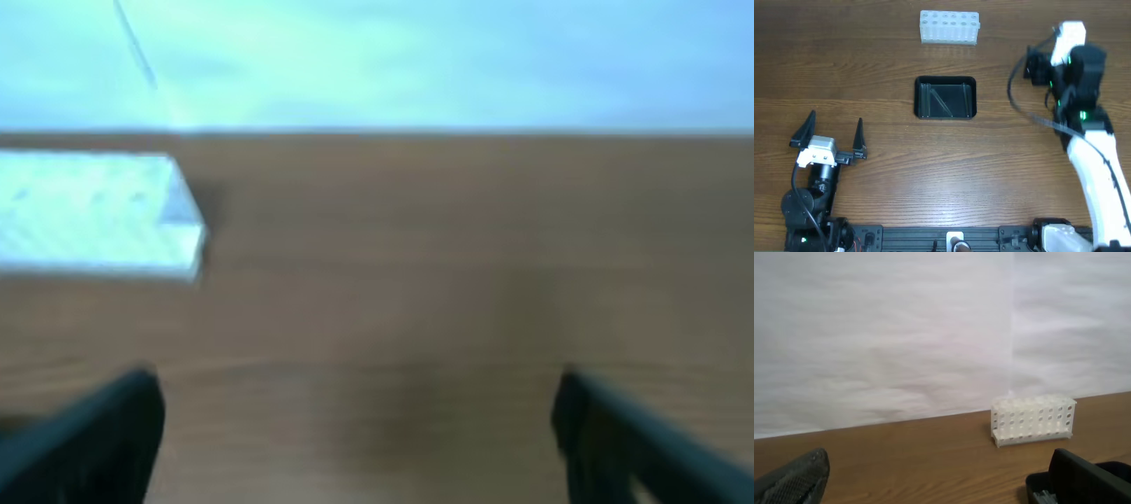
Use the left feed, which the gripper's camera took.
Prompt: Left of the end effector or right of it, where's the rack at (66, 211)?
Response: Left

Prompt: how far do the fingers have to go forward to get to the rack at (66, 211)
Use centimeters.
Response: 23.3 cm

